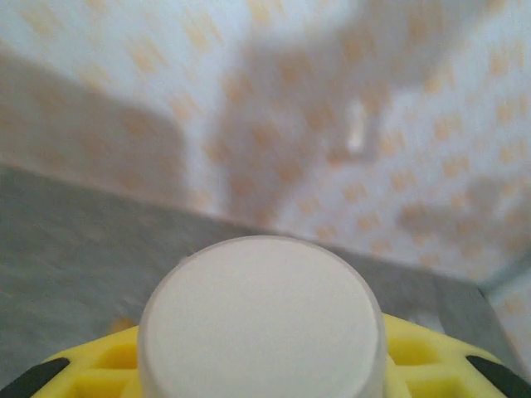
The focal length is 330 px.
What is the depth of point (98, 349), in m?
0.068
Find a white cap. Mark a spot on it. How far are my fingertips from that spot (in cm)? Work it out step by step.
Where the fingertips would meet: pixel (265, 320), depth ≈ 9.4 cm
White cap: pixel (260, 317), depth ≈ 6.0 cm
Ahead = object depth − fingertip depth = 6.0 − 9.4 = -3.4 cm
Right of the fingertips ≈ -0.1 cm
Down from the fingertips ≈ -1.3 cm
Distance = √(ahead² + right² + down²) = √((-3.4)² + (-0.1)² + (-1.3)²) = 3.6 cm
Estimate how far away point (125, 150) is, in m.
0.594
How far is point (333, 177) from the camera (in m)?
0.628
